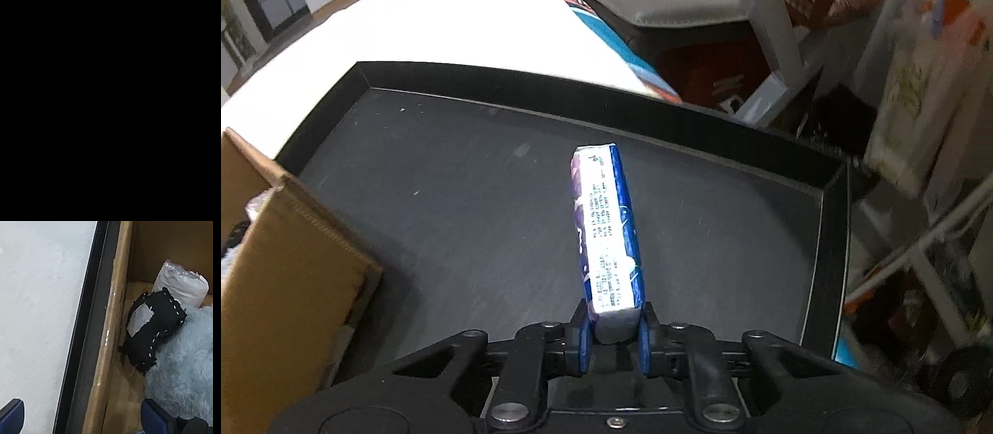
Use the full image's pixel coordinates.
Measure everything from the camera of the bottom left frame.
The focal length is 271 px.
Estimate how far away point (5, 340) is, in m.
0.24
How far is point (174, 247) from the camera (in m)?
0.19
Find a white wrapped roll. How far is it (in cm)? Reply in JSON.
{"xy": [180, 282], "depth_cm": 19.2}
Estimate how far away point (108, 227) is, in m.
0.29
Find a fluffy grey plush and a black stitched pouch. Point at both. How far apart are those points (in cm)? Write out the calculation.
Fluffy grey plush: at (206, 366), depth ~ 14.7 cm
Black stitched pouch: at (154, 331), depth ~ 18.2 cm
Difference in the image plane ~ 3.2 cm
Depth difference = 18.2 - 14.7 = 3.5 cm
Total distance = sqrt(difference in the image plane**2 + depth difference**2) = sqrt(3.2**2 + 3.5**2) = 4.7 cm
